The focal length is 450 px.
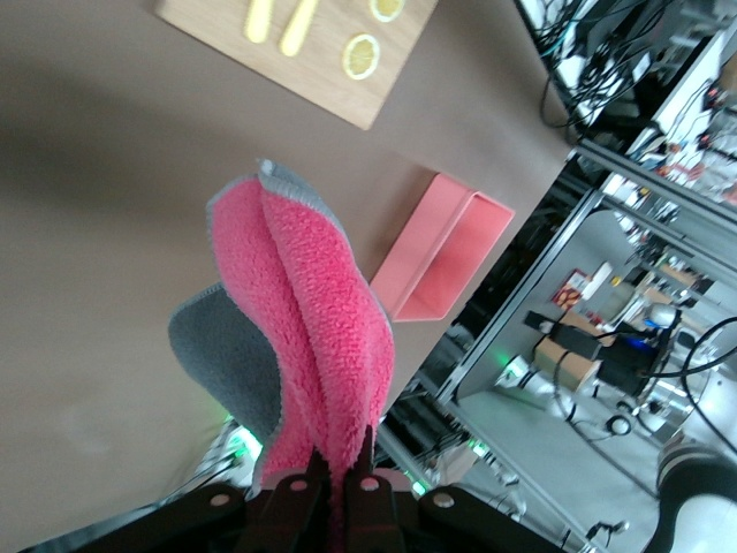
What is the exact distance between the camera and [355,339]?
14.4 cm

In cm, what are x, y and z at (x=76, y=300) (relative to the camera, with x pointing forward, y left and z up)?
(54.7, 36.5, -2.3)

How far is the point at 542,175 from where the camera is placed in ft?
4.236

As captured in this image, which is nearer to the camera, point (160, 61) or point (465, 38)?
point (160, 61)

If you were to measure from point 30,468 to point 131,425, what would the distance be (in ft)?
0.461

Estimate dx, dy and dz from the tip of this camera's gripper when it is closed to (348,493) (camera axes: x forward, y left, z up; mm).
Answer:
(-50, -4, 8)

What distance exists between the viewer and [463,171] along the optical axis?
0.977m

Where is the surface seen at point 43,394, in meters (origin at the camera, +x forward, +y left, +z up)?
(0.595, 0.442, -0.152)

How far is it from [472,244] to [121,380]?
779 mm

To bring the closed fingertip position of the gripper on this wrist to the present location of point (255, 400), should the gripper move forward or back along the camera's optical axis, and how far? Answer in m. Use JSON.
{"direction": "forward", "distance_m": 0.030}

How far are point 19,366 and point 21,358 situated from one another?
13mm

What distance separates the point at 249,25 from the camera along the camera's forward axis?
0.480 metres

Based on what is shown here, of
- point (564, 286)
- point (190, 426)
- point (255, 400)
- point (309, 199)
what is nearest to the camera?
point (309, 199)

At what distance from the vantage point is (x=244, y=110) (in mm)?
545

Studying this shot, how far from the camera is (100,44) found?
1.345ft

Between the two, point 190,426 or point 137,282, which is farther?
point 190,426

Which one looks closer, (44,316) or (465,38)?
(44,316)

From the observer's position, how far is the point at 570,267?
2.210 meters

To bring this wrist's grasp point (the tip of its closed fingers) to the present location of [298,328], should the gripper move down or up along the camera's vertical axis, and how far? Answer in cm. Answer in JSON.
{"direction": "up", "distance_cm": 4.7}

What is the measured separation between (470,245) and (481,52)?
17.26 inches

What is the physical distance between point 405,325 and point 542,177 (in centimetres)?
59.0

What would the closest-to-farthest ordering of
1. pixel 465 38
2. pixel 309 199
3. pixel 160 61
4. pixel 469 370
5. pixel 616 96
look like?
pixel 309 199 → pixel 160 61 → pixel 465 38 → pixel 616 96 → pixel 469 370

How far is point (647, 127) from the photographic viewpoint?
1737 mm

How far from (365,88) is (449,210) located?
1.099 ft

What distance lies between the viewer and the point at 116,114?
1.487 feet

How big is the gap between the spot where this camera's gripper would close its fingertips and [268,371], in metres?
0.052

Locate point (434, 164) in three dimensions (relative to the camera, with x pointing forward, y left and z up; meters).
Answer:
(0.887, -0.124, 0.233)
